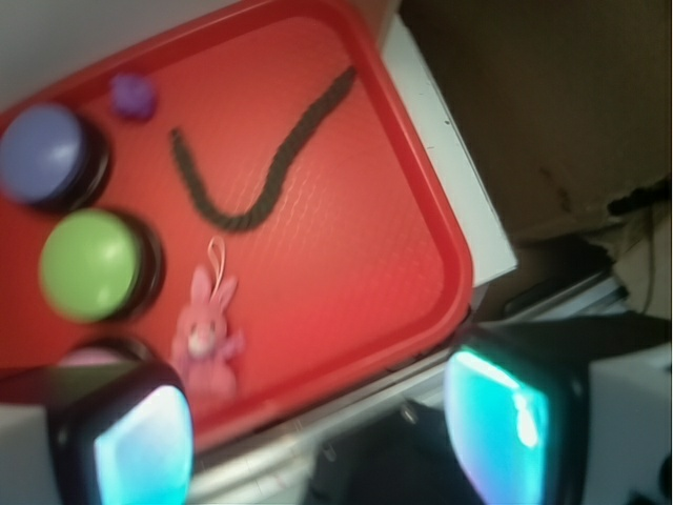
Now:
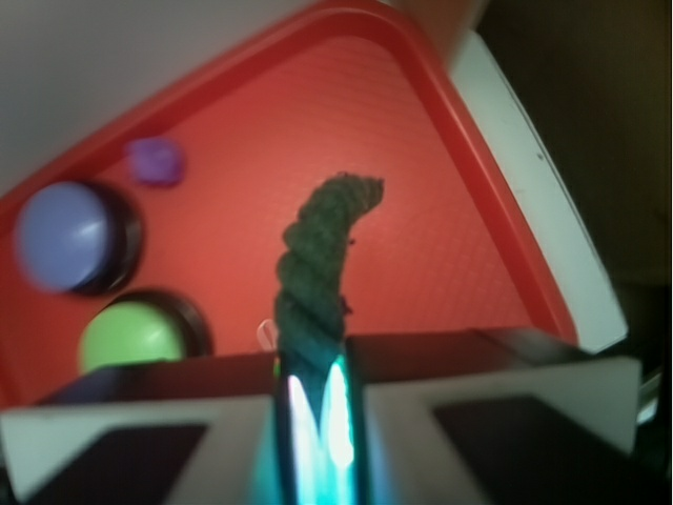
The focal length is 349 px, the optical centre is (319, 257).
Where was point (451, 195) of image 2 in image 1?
[376, 146]
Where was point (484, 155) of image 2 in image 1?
[401, 113]
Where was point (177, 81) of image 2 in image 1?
[158, 35]
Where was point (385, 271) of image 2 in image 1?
[319, 204]
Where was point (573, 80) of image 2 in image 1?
[474, 62]
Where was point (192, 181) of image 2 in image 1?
[162, 119]
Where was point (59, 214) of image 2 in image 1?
[39, 133]
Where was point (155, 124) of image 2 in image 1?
[134, 69]
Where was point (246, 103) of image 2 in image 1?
[215, 60]
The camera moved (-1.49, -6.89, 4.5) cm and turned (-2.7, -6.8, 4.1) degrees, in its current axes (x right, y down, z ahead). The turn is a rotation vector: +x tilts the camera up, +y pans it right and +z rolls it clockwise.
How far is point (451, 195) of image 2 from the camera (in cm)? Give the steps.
Same point in image 1: (376, 146)
Lens distortion: small
Corrected for the turn = (376, 146) rotated by (2.7, 6.8, -4.1) degrees = (412, 119)
Disparity in y = 119 - 195 = -76 px
Pixels from centre = 119 - 257 = -138 px
Depth = (focal length · move down - pixels from centre · move ahead) / disparity = (349 · (-6.89) - (-138) · 4.5) / (-76) = (-2404.61 - (-621)) / (-76) = -1783.61 / (-76) = 23.5 cm
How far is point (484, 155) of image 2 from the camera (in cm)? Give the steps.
Same point in image 1: (401, 113)
Lens distortion: small
Corrected for the turn = (401, 113) rotated by (2.7, 6.8, -4.1) degrees = (437, 81)
Disparity in y = 81 - 155 = -74 px
Pixels from centre = 81 - 257 = -176 px
Depth = (focal length · move down - pixels from centre · move ahead) / disparity = (349 · (-6.89) - (-176) · 4.5) / (-74) = (-2404.61 - (-792)) / (-74) = -1612.61 / (-74) = 21.8 cm
